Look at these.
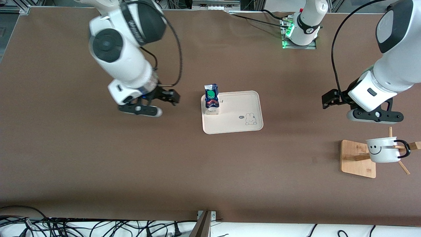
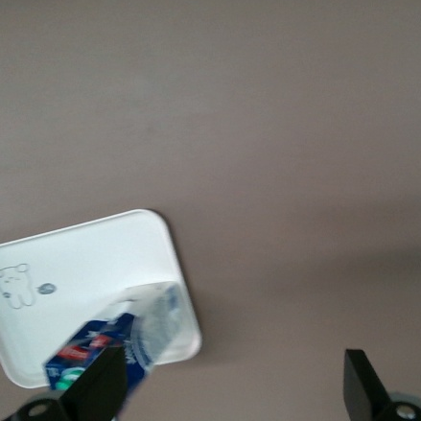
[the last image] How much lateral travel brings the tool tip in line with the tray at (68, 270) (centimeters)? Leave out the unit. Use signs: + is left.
26.0
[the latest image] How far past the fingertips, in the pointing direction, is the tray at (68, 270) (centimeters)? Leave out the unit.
35.6
